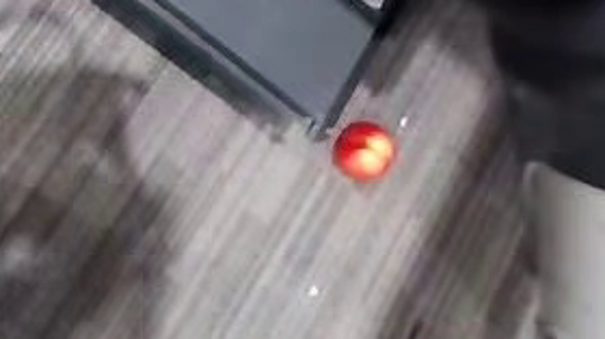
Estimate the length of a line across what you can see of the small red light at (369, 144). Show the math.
Real span: about 6.2 cm
Endpoints: (343, 172), (384, 130)
Apparent span = sqrt((384 - 343)^2 + (172 - 130)^2) = 59 px
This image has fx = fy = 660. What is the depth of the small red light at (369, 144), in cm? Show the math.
Distance from the camera = focal length * real span / apparent span = 660 * 6.2 / 59 = 69.4 cm
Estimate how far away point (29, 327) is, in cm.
60.4
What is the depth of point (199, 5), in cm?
54.9
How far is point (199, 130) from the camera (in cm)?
66.1
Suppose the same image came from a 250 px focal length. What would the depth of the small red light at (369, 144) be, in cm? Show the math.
Distance from the camera = focal length * real span / apparent span = 250 * 6.2 / 59 = 26.3 cm
